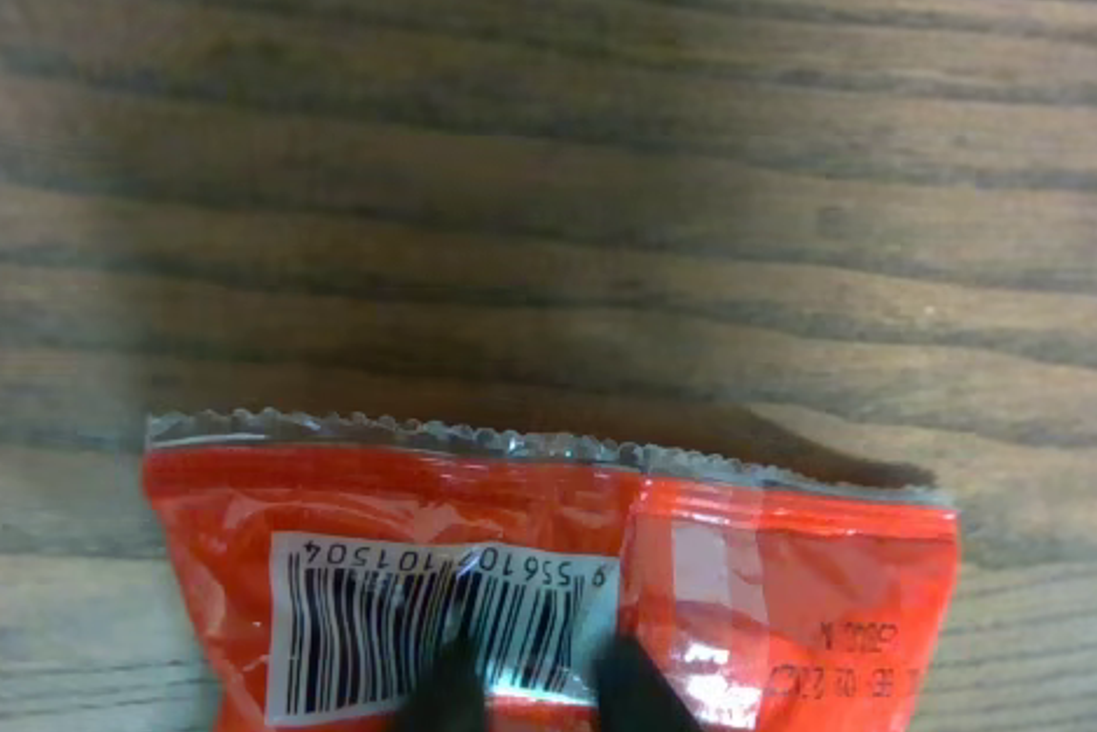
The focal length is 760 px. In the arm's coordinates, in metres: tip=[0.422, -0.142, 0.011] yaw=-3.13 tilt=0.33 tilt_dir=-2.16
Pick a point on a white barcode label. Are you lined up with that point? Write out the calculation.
White barcode label: pixel (377, 602)
Spot straight below the gripper: (524, 676)
Gap right in the image ~ -0.018 m
Gap up in the image ~ 0.010 m
Image right, in the arm's axes = (cos(yaw), sin(yaw)) = (cos(-3.13), sin(-3.13)) = (-1.000, -0.012)
Image up, in the arm's axes = (-sin(yaw), cos(yaw)) = (0.012, -1.000)
Move = gap right * image right + gap up * image up = -0.018 * (-1.000, -0.012) + 0.010 * (0.012, -1.000) = (0.018, -0.010) m
Goal = tip + move = (0.422, -0.142) + (0.018, -0.010) = (0.440, -0.152) m
Distance to move = sqrt(0.018**2 + (-0.010)**2) = 0.021 m
Lined up (within 0.02 m)? 0.021 >= 0.02, so no
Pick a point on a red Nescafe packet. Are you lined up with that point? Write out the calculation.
Red Nescafe packet: pixel (377, 534)
Spot straight below the gripper: (524, 676)
Gap right in the image ~ -0.017 m
Gap up in the image ~ 0.018 m
Image right, in the arm's axes = (cos(yaw), sin(yaw)) = (cos(-3.13), sin(-3.13)) = (-1.000, -0.012)
Image up, in the arm's axes = (-sin(yaw), cos(yaw)) = (0.012, -1.000)
Move = gap right * image right + gap up * image up = -0.017 * (-1.000, -0.012) + 0.018 * (0.012, -1.000) = (0.017, -0.018) m
Goal = tip + move = (0.422, -0.142) + (0.017, -0.018) = (0.439, -0.160) m
Distance to move = sqrt(0.017**2 + (-0.018)**2) = 0.025 m
Lined up (within 0.02 m)? 0.025 >= 0.02, so no
